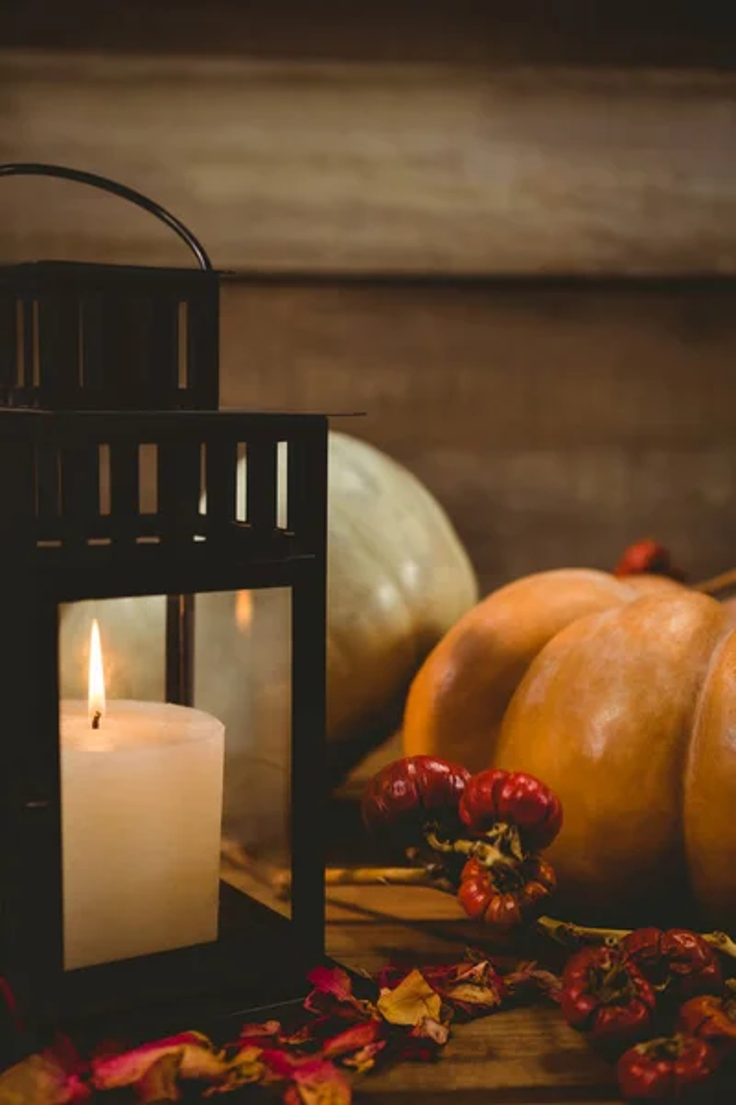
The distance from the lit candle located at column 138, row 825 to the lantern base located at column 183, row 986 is 2.5 inches.
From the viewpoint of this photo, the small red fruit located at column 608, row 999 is 32.6 inches away.
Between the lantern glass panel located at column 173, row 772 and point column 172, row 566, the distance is 3.5 inches.
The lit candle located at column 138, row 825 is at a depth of 33.3 inches.
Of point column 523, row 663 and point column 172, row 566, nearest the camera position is point column 172, row 566.
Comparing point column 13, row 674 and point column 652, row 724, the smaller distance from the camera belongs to point column 13, row 674.
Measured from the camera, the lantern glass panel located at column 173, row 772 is 33.4 inches away.
